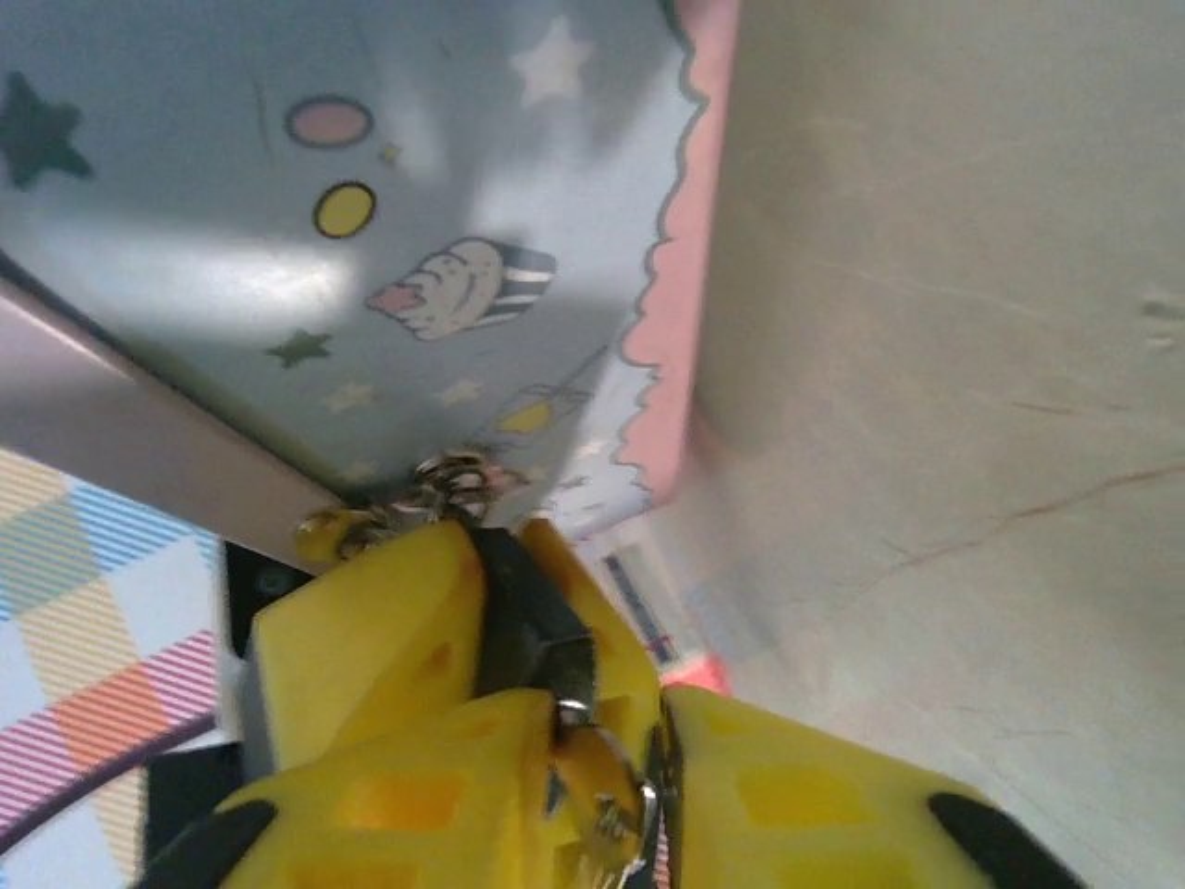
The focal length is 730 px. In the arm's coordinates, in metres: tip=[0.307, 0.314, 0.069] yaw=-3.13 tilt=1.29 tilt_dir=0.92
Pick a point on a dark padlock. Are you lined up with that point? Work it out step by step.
Dark padlock: at (515, 628)
Where the gripper would land if it went straight down: (952, 540)
Error right in the picture ≈ -0.015 m
Error up in the picture ≈ -0.003 m
Picture right, in the arm's axes = (cos(yaw), sin(yaw)) = (cos(-3.13), sin(-3.13)) = (-1.000, -0.012)
Picture up, in the arm's axes = (-sin(yaw), cos(yaw)) = (0.012, -1.000)
Move = error right × picture right + error up × picture up = -0.015 × (-1.000, -0.012) + (-0.003) × (0.012, -1.000) = (0.015, 0.003) m
Target = tip + move = (0.307, 0.314) + (0.015, 0.003) = (0.322, 0.317) m
Distance to move = √(0.015² + 0.003²) = 0.015 m
Lined up (within 0.02 m)? 0.015 < 0.02, so yes
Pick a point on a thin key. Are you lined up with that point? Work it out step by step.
Thin key: at (597, 769)
Where the gripper would land if it went straight down: (952, 540)
Error right in the picture ≈ 0.010 m, after correcting for the viewing angle (in raw pixels, the point is left of the landing spot)
Error up in the picture ≈ -0.027 m
Picture right, in the arm's axes = (cos(yaw), sin(yaw)) = (cos(-3.13), sin(-3.13)) = (-1.000, -0.012)
Picture up, in the arm's axes = (-sin(yaw), cos(yaw)) = (0.012, -1.000)
Move = error right × picture right + error up × picture up = 0.010 × (-1.000, -0.012) + (-0.027) × (0.012, -1.000) = (-0.010, 0.027) m
Target = tip + move = (0.307, 0.314) + (-0.010, 0.027) = (0.297, 0.341) m
Distance to move = √((-0.010)² + 0.027²) = 0.029 m
Lined up (within 0.02 m)? 0.029 ≥ 0.02, so no
